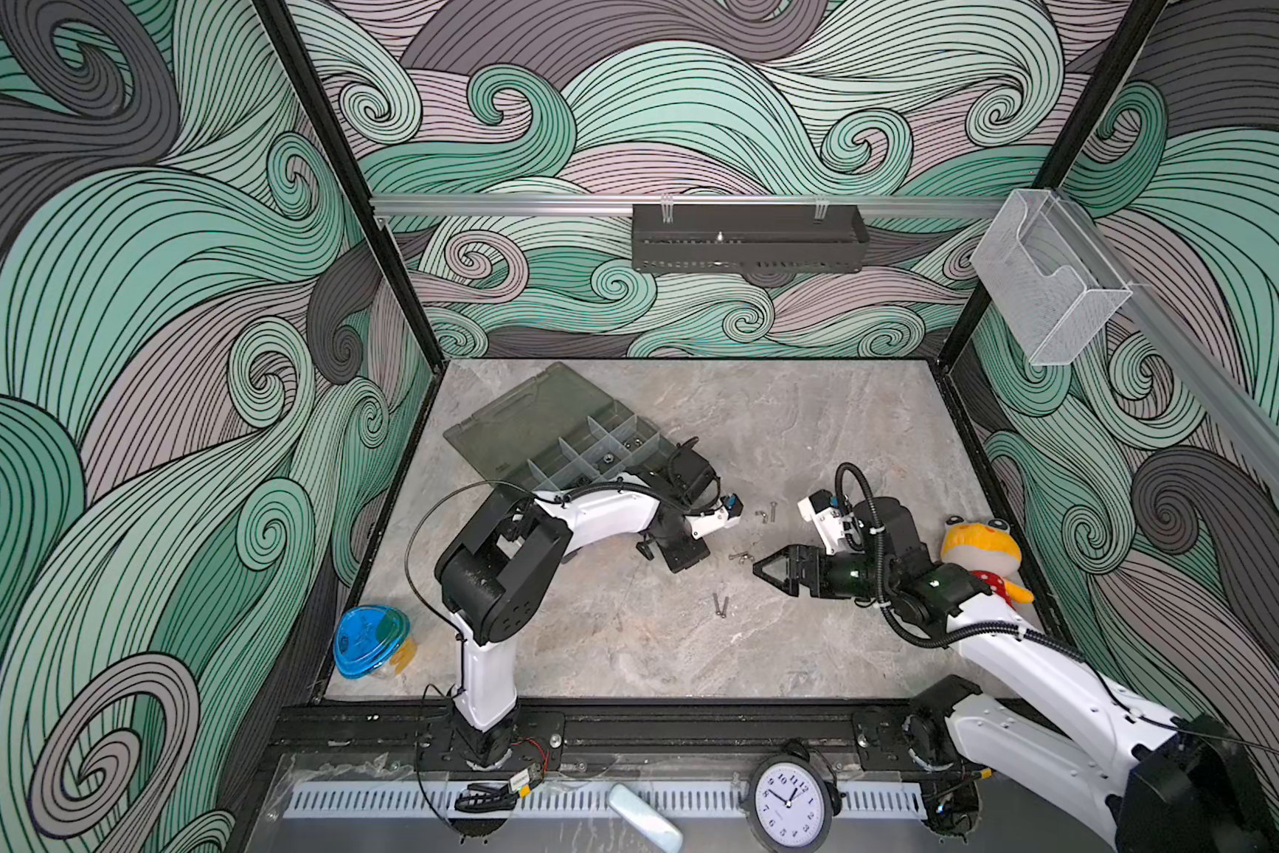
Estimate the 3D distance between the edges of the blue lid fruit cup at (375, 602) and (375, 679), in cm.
9.9
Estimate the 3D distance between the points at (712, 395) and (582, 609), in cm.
52.2
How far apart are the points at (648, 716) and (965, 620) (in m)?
0.47
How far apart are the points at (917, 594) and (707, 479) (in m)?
0.31
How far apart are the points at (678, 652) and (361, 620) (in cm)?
46.5
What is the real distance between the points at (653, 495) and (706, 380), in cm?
58.0
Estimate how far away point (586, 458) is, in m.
1.00
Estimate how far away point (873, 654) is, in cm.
83.2
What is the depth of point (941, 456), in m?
1.07
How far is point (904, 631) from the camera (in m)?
0.60
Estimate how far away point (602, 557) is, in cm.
93.5
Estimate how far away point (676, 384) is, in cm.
119.6
